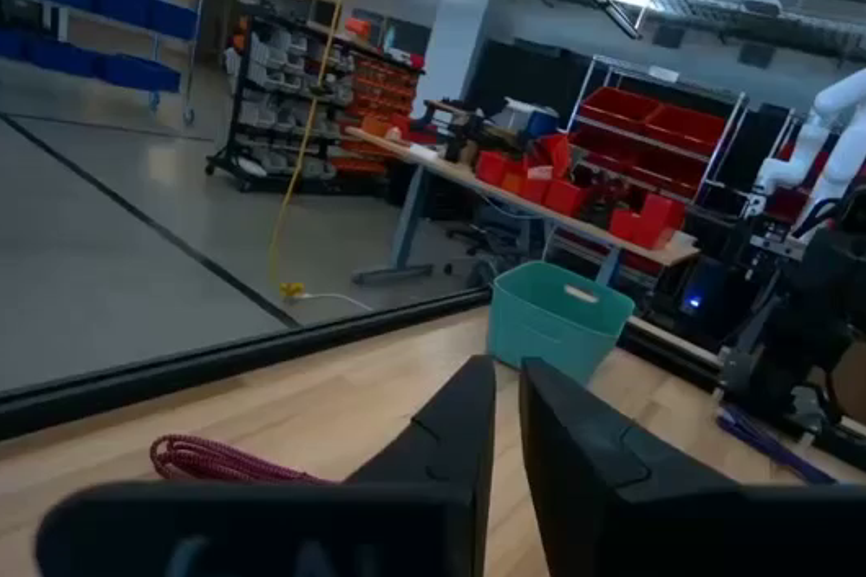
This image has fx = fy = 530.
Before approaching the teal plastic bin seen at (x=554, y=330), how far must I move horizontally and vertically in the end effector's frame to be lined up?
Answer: 7.8 centimetres right; 16.2 centimetres down
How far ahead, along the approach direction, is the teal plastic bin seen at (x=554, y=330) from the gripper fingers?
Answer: 39.5 centimetres
